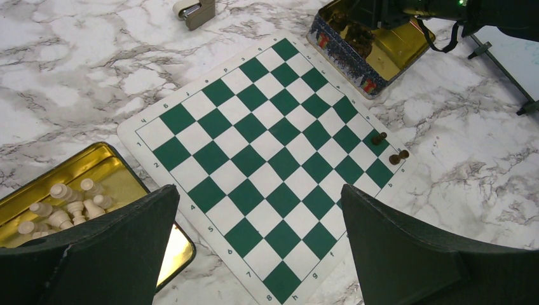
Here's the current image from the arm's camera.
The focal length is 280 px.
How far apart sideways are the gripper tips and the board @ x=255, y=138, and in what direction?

1.6 cm to the left

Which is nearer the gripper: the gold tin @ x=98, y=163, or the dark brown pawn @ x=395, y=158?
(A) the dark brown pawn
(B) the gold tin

B

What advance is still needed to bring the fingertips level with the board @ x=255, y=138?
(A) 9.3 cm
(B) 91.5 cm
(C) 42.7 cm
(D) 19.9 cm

D

